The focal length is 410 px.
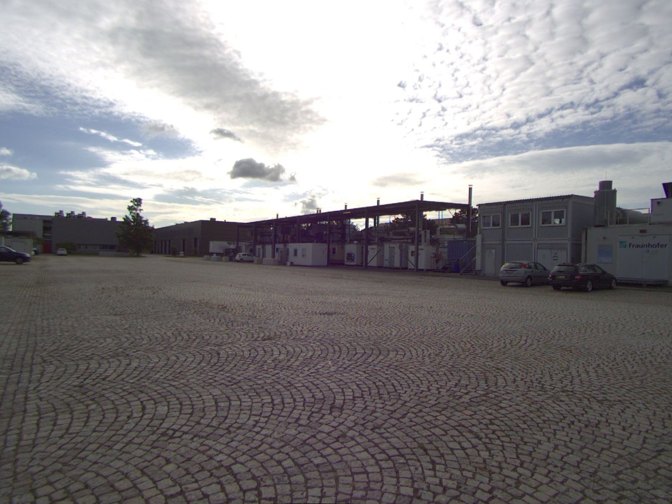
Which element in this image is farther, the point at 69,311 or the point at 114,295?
the point at 114,295

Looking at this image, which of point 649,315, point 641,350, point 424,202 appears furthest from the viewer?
point 424,202

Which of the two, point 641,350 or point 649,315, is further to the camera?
point 649,315

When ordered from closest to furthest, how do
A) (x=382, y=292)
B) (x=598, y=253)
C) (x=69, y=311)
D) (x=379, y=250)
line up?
(x=69, y=311) < (x=382, y=292) < (x=598, y=253) < (x=379, y=250)

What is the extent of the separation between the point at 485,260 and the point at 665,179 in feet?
40.7

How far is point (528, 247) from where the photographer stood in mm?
31700

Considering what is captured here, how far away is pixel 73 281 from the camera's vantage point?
17.7 meters

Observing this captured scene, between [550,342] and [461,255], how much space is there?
33.7m

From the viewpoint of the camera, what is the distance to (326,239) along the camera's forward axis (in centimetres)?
5456

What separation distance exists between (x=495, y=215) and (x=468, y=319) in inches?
1165

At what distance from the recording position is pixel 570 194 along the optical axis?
30.0 meters

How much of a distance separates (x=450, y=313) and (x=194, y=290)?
8529 mm

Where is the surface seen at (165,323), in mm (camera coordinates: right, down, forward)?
(-3249, 1305, 7707)

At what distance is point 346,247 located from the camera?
54359 millimetres

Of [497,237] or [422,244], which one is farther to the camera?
[422,244]

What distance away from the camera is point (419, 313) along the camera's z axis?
9.82 m

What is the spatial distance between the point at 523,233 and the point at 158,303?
1127 inches

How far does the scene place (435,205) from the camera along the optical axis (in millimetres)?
44384

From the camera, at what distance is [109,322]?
7650mm

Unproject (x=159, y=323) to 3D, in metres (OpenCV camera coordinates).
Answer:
(-3.32, 1.29, 7.61)

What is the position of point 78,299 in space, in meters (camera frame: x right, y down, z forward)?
(-7.22, 1.27, 11.23)

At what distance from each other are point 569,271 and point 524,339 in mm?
17235

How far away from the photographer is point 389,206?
5066 centimetres
